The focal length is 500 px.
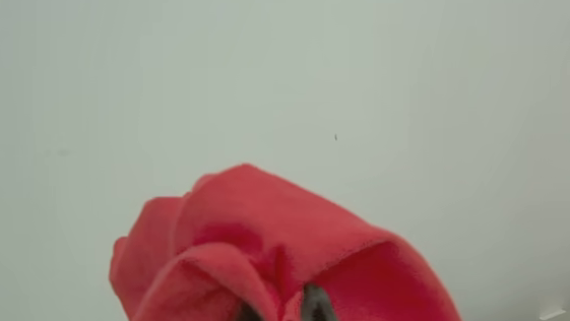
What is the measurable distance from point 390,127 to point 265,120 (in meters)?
0.207

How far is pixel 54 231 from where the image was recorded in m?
0.547

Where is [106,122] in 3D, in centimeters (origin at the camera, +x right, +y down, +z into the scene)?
(-19.8, -4.1, 56.2)

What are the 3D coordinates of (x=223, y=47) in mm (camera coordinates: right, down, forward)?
(-73, -130, 618)

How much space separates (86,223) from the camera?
1.847ft

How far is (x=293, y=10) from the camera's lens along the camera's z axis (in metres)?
0.656

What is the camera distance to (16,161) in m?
0.522

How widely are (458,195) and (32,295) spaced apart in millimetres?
668

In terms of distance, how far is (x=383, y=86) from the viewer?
740mm

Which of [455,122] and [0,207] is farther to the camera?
[455,122]

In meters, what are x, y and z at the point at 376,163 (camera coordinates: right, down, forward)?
(0.136, 0.006, 0.755)

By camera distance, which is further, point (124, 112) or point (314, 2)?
point (314, 2)

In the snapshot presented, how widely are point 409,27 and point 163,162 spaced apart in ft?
1.305

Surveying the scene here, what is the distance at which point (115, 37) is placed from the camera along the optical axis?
55.8cm

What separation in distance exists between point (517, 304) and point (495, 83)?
463 millimetres

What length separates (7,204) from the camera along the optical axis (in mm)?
521

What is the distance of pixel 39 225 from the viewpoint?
1.765ft

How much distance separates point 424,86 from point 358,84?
12.0 centimetres

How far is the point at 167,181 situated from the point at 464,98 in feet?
1.614

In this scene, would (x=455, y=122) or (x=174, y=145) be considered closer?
(x=174, y=145)

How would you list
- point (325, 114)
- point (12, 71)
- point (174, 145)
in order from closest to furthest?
point (12, 71) → point (174, 145) → point (325, 114)

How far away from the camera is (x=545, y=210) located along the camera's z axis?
38.05 inches

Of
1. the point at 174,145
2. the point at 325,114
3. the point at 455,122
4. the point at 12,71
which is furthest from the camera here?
the point at 455,122
